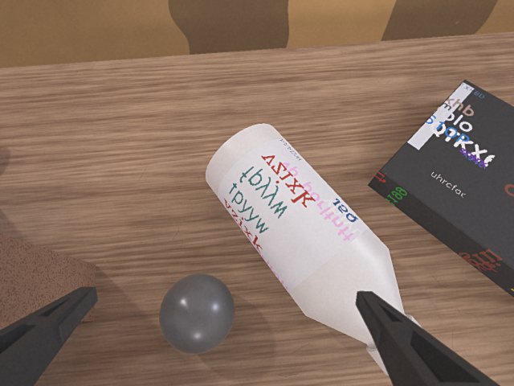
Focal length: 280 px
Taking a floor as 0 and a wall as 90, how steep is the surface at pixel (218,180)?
61 deg
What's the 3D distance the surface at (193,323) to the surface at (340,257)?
8cm
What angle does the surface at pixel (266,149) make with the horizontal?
11 deg
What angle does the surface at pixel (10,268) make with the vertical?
0 deg
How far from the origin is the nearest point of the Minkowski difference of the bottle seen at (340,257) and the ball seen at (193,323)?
3cm
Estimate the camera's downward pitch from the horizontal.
65 deg
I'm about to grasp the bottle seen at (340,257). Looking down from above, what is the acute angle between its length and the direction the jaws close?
53 deg
